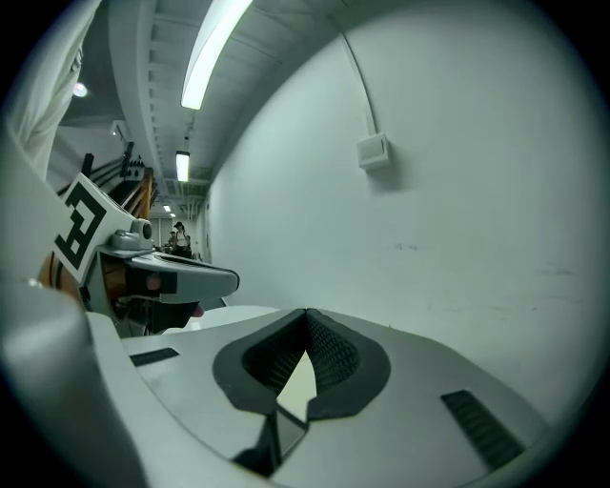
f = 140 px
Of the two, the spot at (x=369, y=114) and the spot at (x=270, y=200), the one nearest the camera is the spot at (x=369, y=114).
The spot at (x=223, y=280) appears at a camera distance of 0.124 meters.
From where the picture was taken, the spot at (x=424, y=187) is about 0.282 meters away.
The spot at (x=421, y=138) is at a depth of 0.263 meters.
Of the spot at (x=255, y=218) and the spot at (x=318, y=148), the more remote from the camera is the spot at (x=255, y=218).
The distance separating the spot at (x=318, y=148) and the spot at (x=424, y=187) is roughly 0.407 meters.
